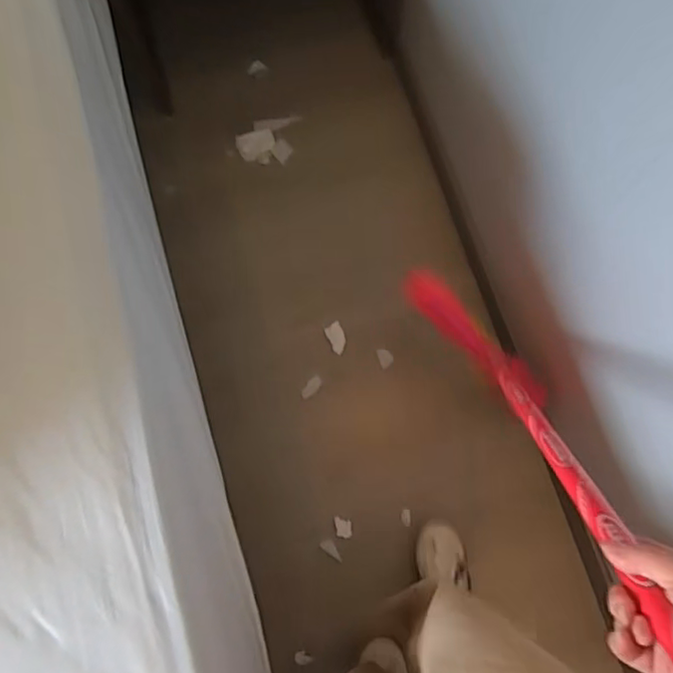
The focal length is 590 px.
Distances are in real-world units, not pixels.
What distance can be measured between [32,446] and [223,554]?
0.886 feet

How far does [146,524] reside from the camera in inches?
24.16

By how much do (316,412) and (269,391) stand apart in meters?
0.104

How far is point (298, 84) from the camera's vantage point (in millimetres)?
1426

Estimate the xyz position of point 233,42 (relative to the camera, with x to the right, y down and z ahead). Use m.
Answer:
(-0.251, -0.718, 1.449)

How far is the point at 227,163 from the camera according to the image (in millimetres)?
1343

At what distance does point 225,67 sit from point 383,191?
520mm

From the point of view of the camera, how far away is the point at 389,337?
1242 millimetres

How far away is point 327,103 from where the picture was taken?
140.3 cm

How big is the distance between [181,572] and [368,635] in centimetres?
63.2

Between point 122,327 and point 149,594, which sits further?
point 122,327

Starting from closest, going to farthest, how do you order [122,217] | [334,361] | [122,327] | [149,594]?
[149,594] < [122,327] < [122,217] < [334,361]

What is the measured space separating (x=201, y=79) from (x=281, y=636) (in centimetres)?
124.5

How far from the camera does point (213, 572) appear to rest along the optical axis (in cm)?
69.6

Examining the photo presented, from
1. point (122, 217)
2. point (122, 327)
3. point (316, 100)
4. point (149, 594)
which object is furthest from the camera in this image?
point (316, 100)

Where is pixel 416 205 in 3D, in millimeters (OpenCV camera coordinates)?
(176, -287, 1302)

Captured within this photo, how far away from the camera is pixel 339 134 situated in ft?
4.511

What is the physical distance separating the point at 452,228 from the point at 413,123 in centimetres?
27.6

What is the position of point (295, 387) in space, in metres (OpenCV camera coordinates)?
(-0.084, 0.104, 1.205)

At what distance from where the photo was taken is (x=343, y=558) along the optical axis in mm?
1130

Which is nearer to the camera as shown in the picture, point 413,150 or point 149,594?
point 149,594

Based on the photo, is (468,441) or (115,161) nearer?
(115,161)

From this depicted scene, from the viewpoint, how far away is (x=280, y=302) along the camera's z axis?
1.243 meters
